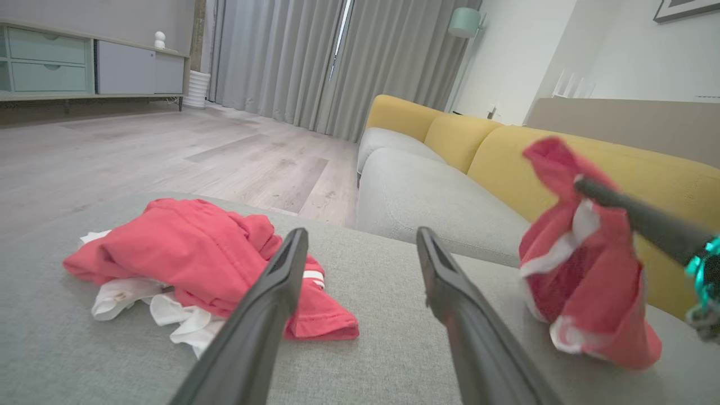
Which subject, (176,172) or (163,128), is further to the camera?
(163,128)

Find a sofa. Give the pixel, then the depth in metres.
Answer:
(427,185), 0.912 metres

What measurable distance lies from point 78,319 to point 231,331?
8.28 inches

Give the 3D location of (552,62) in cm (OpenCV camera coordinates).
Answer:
(116.1, -92.2, 160.6)

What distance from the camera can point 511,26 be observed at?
2.215 m

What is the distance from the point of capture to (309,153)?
2369mm

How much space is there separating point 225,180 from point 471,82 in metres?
2.579

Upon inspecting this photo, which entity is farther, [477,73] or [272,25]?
[272,25]

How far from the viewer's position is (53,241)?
0.246 metres

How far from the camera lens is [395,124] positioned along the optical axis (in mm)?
2718

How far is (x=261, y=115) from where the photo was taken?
3.450 metres

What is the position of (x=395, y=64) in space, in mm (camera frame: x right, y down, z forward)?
(423, -1811, 3268)

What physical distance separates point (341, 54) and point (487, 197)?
2940mm

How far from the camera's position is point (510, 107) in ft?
6.350

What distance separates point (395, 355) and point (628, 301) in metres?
0.204

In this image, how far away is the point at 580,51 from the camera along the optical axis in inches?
61.94

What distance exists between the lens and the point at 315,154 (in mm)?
2388

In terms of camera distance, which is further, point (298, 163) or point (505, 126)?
point (298, 163)
